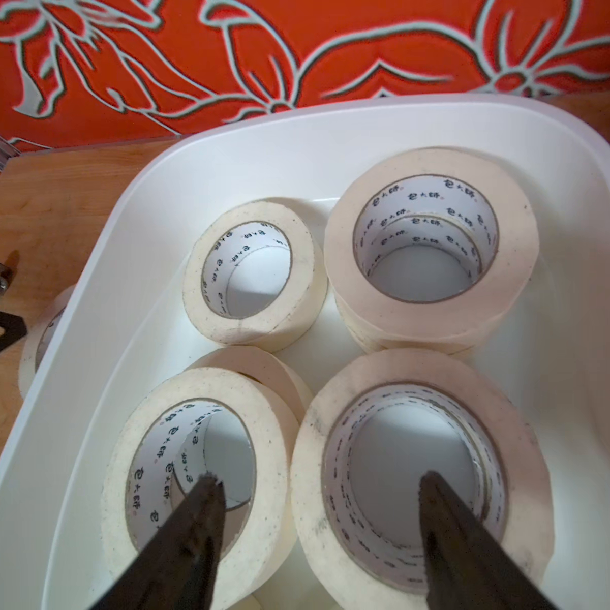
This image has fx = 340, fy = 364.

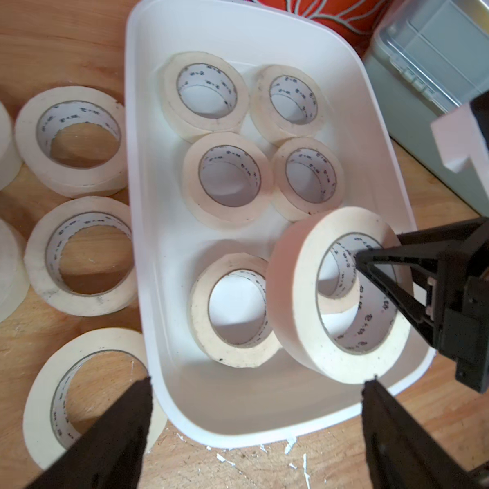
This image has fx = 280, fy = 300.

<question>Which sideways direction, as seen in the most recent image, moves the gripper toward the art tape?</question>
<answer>Left.</answer>
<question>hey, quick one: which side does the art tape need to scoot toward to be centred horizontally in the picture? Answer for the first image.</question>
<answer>Left.</answer>
